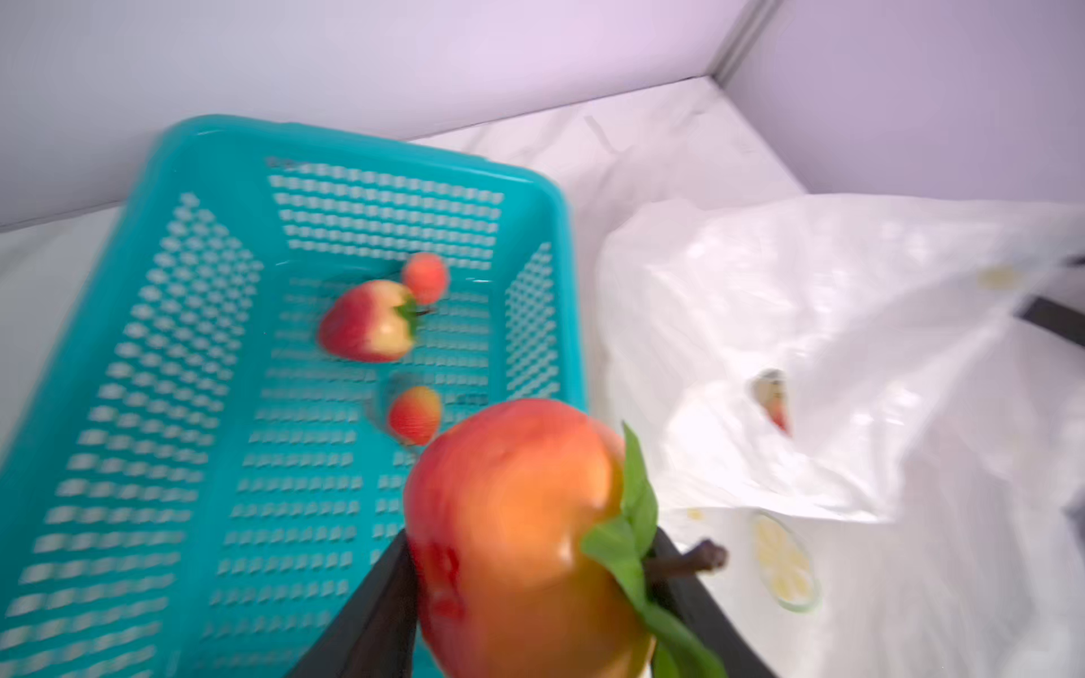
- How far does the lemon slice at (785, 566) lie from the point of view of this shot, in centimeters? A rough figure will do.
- 33 centimeters
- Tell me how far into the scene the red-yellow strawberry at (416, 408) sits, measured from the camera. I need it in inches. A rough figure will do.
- 11 inches
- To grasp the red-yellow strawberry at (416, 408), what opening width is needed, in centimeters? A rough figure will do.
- 4 centimeters
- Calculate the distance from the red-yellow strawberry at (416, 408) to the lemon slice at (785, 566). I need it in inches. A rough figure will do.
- 13 inches
